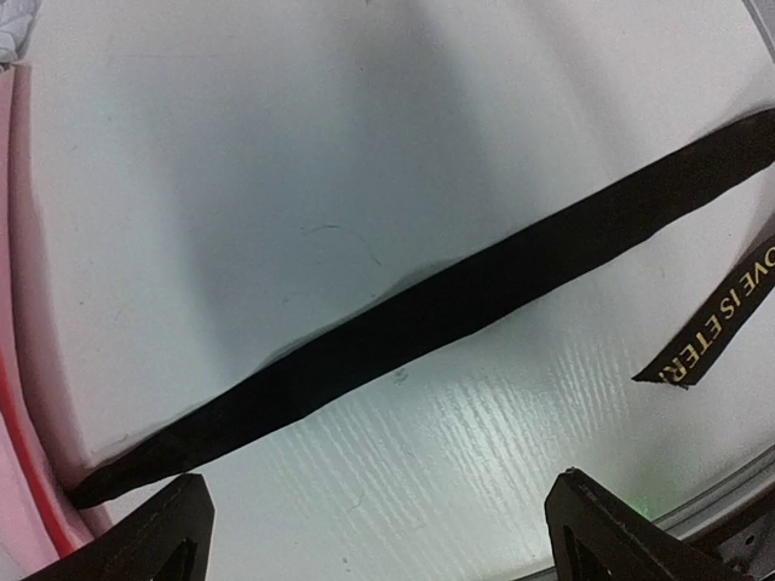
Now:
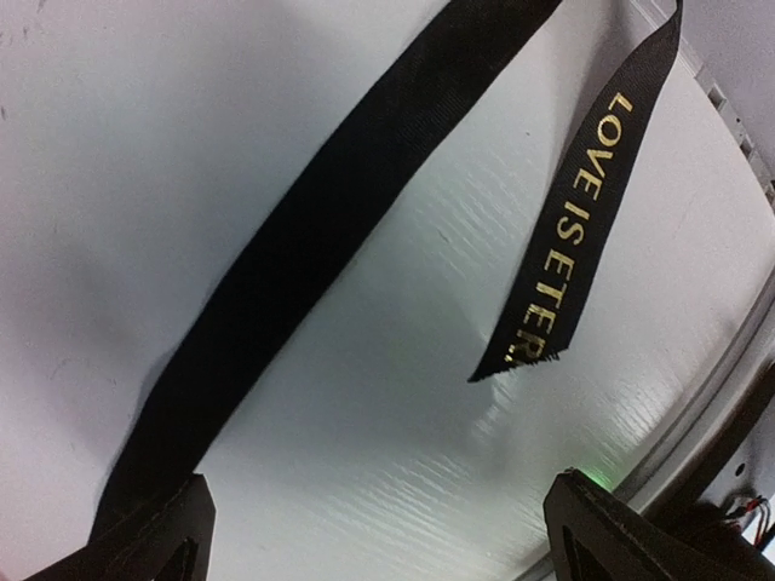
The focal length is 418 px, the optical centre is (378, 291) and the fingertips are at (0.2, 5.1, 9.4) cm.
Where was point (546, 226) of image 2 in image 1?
[715, 299]
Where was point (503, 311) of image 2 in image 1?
[671, 341]
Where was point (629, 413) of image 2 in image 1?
[700, 456]
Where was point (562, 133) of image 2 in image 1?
[748, 242]
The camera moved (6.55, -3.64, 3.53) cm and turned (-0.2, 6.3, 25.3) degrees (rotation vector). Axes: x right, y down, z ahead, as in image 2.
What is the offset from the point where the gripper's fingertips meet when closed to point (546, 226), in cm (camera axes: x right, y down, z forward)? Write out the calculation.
In image 1: (715, 299)
Lens distortion: too large to triangulate
Depth ≈ 11.5 cm
Right of the camera ≈ 4.9 cm
Down from the camera ≈ -1.9 cm
Offset = (right, down, depth) − fingertips = (4.9, -1.9, 11.5) − (0.2, 5.1, 9.4) = (4.7, -7.0, 2.1) cm
Is that point where the fingertips would close? no
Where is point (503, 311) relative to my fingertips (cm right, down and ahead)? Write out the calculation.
In image 1: (671, 341)
Lens distortion: too large to triangulate
Depth ≈ 11.9 cm
Right of the camera = (x − centre x) × depth / focal length = (503 − 378) × 11.9 / 418 = 3.6 cm
Down from the camera = (y − centre y) × depth / focal length = (311 − 291) × 11.9 / 418 = 0.6 cm
Offset = (right, down, depth) − fingertips = (3.6, 0.6, 11.9) − (0.2, 5.1, 9.4) = (3.4, -4.5, 2.5) cm
Is that point where the fingertips would close? no
